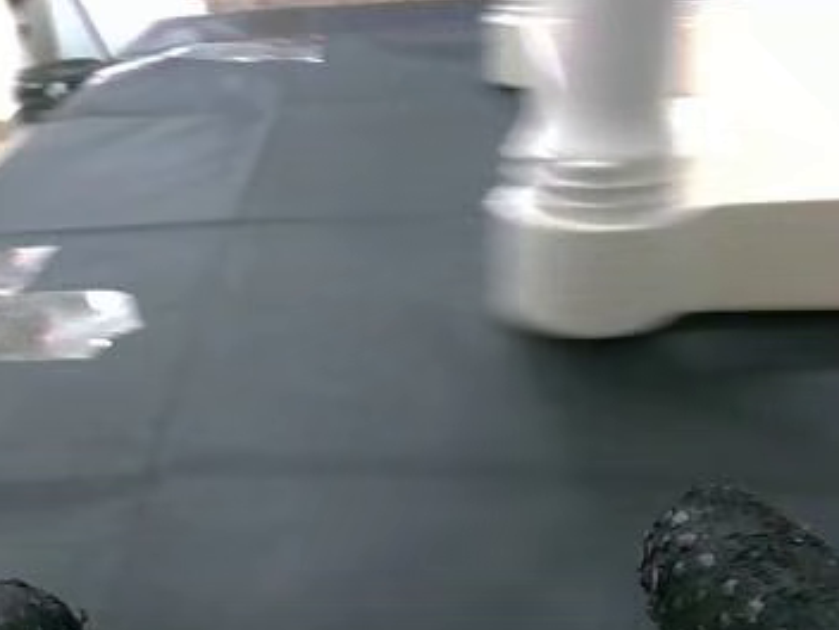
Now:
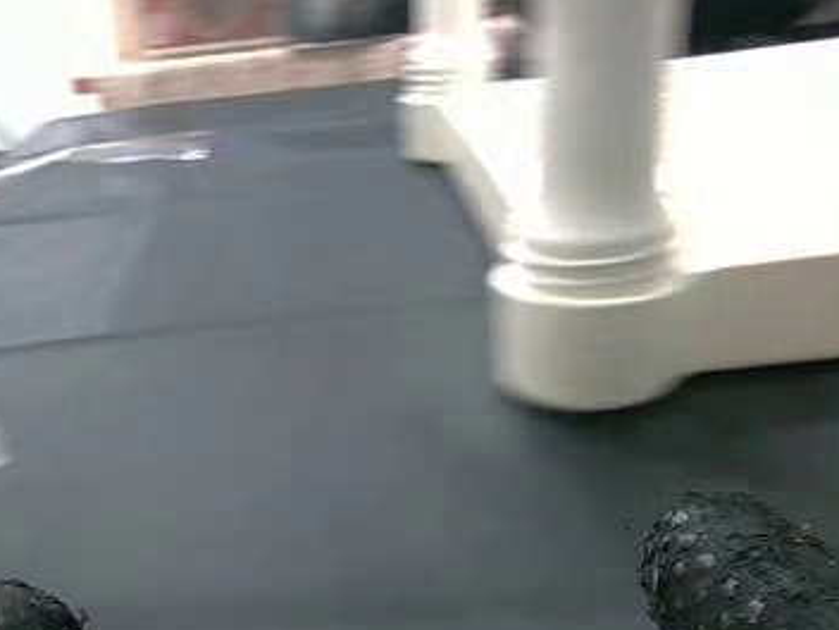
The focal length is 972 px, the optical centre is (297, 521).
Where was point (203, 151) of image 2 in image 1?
[320, 56]
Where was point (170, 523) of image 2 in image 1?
[300, 381]
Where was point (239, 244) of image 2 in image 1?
[356, 145]
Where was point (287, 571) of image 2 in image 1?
[410, 425]
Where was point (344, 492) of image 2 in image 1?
[462, 364]
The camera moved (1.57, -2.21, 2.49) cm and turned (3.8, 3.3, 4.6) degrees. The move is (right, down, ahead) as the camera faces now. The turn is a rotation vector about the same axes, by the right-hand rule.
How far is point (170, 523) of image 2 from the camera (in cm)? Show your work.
Same point in image 1: (300, 381)
Lens distortion: small
Without the rotation = (300, 381) rotated by (-3.8, -3.3, -4.6) degrees = (236, 448)
Disparity in y = 448 − 523 = -75 px
Pixels from centre = 448 − 521 = -73 px
Depth = (focal length × move down − pixels from centre × move ahead) ÷ disparity = (972 × (-2.21) − (-73) × 2.49) ÷ (-75) = (-2148.12 − (-181.77)) ÷ (-75) = -1966.35 ÷ (-75) = 26.2 cm
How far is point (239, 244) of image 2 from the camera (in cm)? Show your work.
Same point in image 1: (356, 145)
Lens distortion: small
Without the rotation = (356, 145) rotated by (-3.8, -3.3, -4.6) degrees = (272, 216)
Disparity in x = 272 − 239 = 33 px
Pixels from centre = 272 − 297 = -25 px
Depth = (focal length × move right − pixels from centre × move ahead) ÷ disparity = (972 × 1.57 − (-25) × 2.49) ÷ 33 = (1526.04 − (-62.25)) ÷ 33 = 1588.29 ÷ 33 = 48.1 cm
